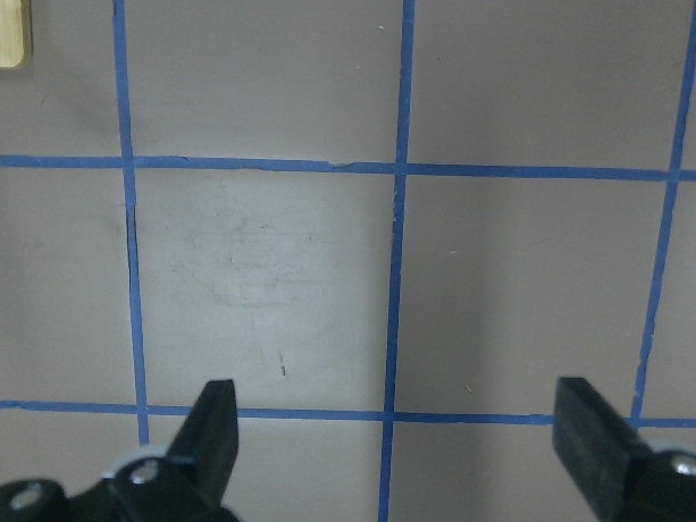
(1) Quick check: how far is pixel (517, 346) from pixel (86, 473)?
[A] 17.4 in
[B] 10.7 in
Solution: A
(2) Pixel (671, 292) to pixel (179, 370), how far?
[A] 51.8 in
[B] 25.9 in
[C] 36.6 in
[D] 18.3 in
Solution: D
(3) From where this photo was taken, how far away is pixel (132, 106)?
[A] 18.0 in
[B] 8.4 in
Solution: A
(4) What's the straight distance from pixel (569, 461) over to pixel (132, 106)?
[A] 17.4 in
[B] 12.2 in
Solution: A
